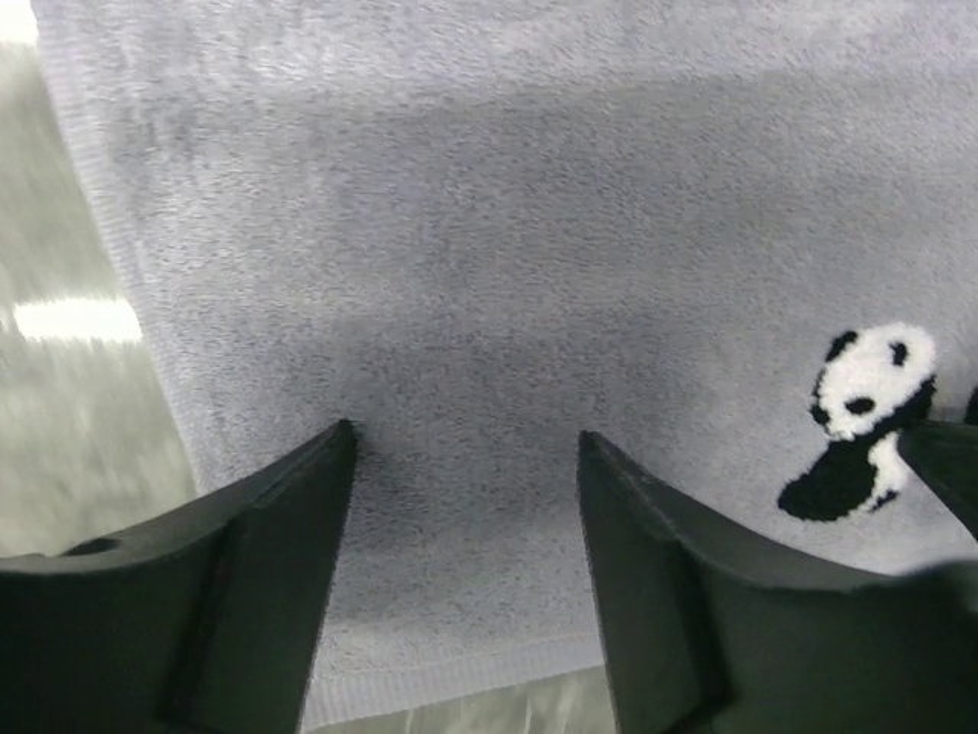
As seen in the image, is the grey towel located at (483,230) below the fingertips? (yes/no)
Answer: No
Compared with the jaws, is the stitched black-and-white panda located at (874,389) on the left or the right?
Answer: Right
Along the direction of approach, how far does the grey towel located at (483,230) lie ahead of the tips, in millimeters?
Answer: 32 millimeters
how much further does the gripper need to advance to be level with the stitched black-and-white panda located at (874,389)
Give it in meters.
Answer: 0.031 meters
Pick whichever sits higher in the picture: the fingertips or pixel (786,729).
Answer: The fingertips
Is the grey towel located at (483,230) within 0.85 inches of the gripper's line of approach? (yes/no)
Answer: No
